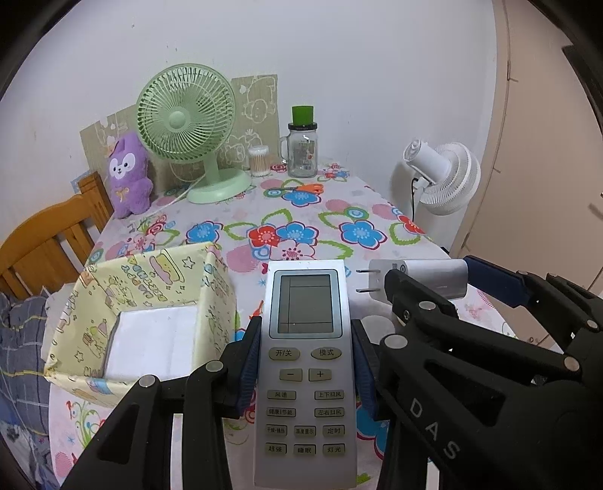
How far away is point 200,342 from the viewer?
14.4 cm

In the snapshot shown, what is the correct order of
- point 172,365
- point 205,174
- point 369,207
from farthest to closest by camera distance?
point 205,174
point 369,207
point 172,365

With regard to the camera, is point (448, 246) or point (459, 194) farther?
point (448, 246)

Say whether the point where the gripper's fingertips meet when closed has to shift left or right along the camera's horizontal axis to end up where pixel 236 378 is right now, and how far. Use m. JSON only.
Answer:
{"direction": "left", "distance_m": 0.023}

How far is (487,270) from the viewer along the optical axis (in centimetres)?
10.8

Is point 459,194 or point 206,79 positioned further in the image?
point 459,194

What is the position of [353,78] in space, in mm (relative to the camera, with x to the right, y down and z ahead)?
(151, -565, 528)

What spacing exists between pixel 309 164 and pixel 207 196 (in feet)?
0.853

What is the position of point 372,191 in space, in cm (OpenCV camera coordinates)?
(16.4, -17.2, 51.3)

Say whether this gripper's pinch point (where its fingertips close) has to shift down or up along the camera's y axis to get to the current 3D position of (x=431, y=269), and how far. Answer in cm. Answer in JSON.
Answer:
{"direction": "up", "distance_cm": 3.1}

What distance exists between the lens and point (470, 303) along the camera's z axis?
0.889ft

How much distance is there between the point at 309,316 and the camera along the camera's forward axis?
11.0cm

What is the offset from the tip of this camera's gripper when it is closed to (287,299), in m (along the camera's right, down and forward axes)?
(-0.008, -0.017, -0.015)

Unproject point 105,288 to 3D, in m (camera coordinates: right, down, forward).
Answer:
(-0.262, 0.032, 0.222)

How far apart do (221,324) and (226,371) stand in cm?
13.4

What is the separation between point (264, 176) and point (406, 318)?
0.572 metres

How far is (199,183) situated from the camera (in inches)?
20.67

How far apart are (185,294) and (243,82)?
55.9 centimetres

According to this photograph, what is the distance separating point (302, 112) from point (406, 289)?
510 millimetres

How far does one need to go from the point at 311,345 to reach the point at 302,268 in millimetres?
43

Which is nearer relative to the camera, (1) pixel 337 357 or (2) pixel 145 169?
(1) pixel 337 357

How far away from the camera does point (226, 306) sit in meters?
0.223

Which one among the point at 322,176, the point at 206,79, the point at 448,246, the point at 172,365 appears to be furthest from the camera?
the point at 448,246

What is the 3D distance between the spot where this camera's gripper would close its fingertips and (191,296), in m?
0.183

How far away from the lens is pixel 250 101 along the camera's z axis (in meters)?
0.506

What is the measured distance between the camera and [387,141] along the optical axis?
713mm

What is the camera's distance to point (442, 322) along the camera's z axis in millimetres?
69
